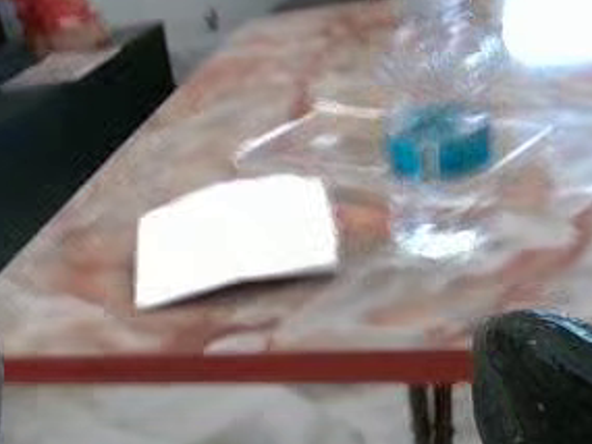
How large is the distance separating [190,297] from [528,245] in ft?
0.57

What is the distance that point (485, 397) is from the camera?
0.10 meters

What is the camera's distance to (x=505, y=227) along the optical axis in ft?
1.54

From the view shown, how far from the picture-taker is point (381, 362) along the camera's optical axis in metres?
0.38

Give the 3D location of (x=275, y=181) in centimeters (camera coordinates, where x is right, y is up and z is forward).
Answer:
(-1.4, 2.4, 50.9)

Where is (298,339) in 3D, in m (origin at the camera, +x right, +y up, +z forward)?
(0.000, -0.054, 0.390)

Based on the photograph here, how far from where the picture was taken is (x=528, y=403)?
0.09m

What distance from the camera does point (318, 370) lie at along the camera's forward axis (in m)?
0.38

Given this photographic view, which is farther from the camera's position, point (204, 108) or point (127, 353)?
point (204, 108)

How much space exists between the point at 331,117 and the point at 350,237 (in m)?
0.20

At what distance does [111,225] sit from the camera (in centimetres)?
55.8

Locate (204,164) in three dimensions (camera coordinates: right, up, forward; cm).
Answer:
(-7.2, 4.3, 64.6)

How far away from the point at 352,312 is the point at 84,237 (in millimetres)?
220

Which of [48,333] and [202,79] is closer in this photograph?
[48,333]

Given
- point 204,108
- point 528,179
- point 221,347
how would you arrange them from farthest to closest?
1. point 204,108
2. point 528,179
3. point 221,347

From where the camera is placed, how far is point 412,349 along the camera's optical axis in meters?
0.37

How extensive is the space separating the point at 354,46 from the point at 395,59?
0.52m

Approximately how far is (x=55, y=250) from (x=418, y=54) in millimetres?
265

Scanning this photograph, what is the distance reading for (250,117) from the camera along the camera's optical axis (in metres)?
0.74

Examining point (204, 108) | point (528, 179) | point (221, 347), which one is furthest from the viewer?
point (204, 108)

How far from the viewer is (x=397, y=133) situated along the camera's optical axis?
1.398ft
